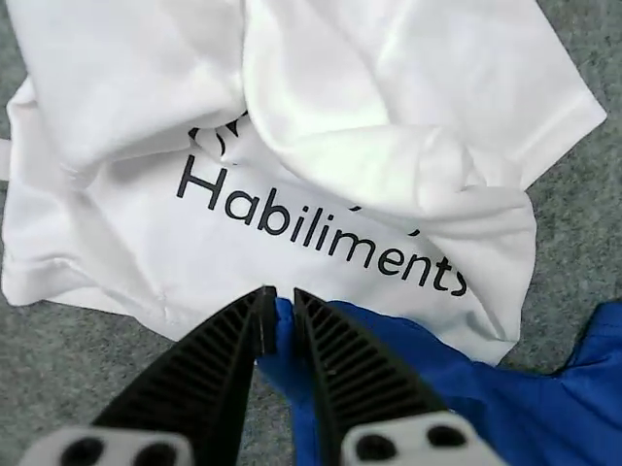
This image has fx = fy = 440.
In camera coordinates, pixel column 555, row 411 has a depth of 0.214 m.
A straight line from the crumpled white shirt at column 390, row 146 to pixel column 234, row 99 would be 0.059 m long.
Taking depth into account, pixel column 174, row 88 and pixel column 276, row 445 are 0.171 m apart.
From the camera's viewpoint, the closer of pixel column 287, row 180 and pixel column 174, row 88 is pixel column 174, row 88.
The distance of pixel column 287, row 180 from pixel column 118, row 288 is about 0.083 m.
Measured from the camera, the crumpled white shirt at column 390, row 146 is 0.161 m away.
